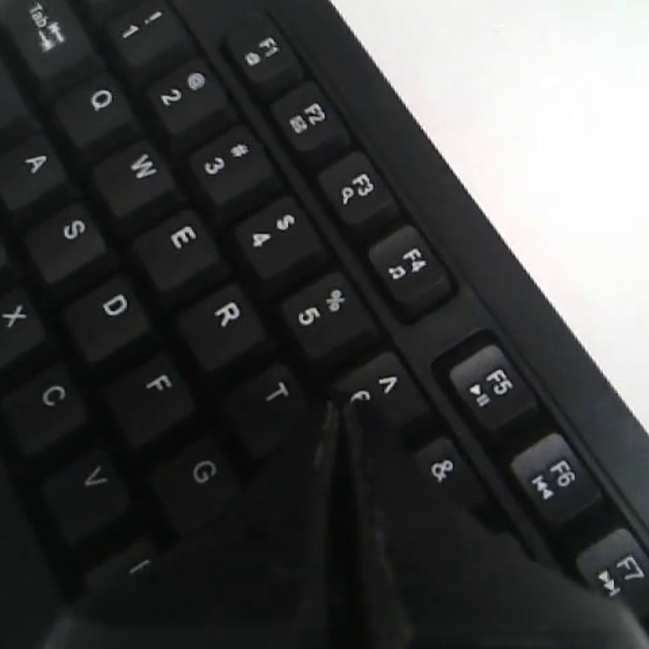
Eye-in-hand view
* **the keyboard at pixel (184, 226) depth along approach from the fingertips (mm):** 33
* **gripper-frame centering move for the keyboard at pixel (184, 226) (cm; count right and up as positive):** (-3, 4)
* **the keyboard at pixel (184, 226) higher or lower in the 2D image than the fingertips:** higher
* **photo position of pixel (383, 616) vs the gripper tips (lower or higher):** lower
